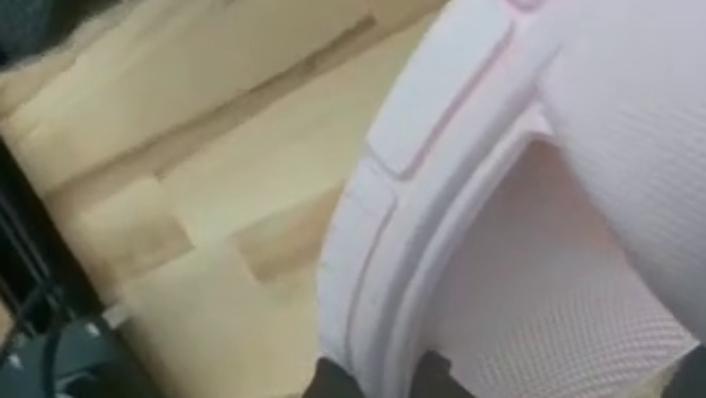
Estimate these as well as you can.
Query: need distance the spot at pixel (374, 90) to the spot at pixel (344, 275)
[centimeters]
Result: 19.2 centimeters
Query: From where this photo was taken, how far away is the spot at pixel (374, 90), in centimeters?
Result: 28.4 centimeters
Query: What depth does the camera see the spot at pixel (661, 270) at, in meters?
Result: 0.094 meters
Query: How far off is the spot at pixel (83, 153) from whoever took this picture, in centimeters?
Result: 38.8 centimeters
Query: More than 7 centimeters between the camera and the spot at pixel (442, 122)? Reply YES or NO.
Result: YES
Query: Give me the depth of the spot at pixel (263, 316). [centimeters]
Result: 36.8 centimeters
